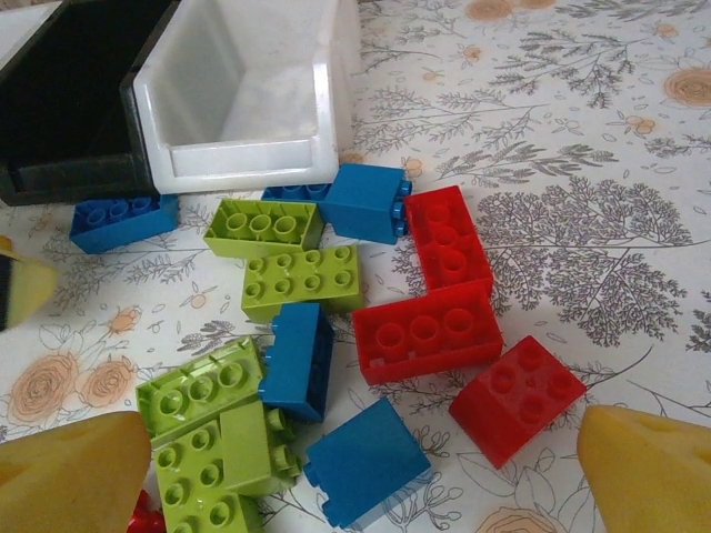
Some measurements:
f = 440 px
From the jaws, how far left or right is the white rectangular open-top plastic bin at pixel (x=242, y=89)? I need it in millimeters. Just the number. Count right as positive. -95
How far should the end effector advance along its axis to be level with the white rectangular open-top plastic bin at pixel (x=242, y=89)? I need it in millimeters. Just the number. 319
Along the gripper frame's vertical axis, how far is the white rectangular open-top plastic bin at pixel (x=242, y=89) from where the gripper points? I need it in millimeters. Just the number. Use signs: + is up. 53
